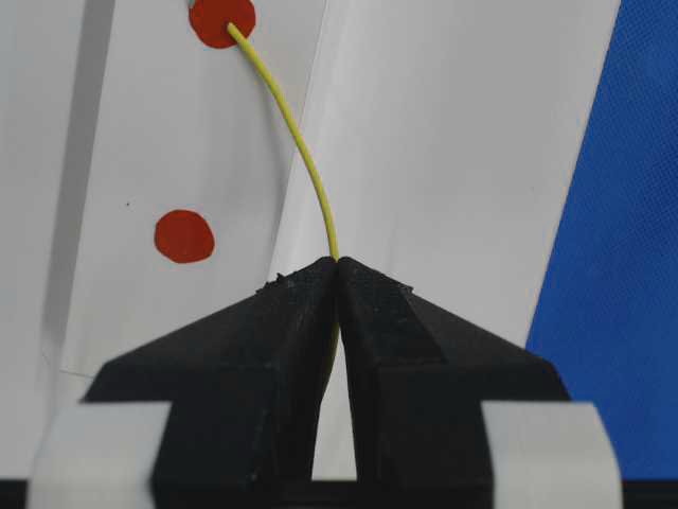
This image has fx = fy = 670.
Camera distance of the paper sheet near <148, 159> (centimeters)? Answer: The depth is 18.4 centimeters.
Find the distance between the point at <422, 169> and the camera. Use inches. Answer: Its depth is about 8.2 inches.
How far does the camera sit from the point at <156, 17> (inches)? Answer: That's 7.0 inches.
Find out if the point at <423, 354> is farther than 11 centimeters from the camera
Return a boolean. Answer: False
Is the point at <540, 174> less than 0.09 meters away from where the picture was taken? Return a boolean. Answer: False
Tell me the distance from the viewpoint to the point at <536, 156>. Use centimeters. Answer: 20.9 centimeters or so.
